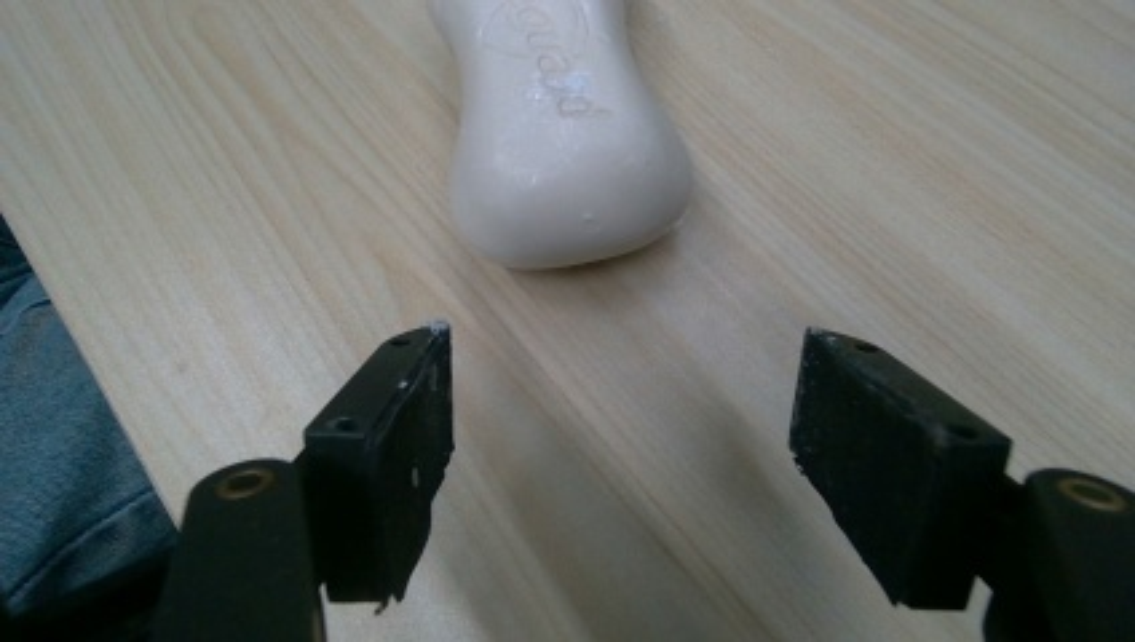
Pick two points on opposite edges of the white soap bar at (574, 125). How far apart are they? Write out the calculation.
True size ≈ 4.2 cm
Edges: (458, 137), (666, 116)
Apparent size = √((666 − 458)² + (137 − 116)²) = 209 px
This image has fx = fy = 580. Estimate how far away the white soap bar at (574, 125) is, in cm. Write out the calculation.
Depth = focal length × true size / apparent size = 580 × 4.2 / 209 = 11.7 cm
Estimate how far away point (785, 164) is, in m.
0.14
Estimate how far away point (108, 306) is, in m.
0.14
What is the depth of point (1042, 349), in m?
0.12
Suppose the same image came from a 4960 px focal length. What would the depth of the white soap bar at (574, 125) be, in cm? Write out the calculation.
Depth = focal length × true size / apparent size = 4960 × 4.2 / 209 = 99.7 cm
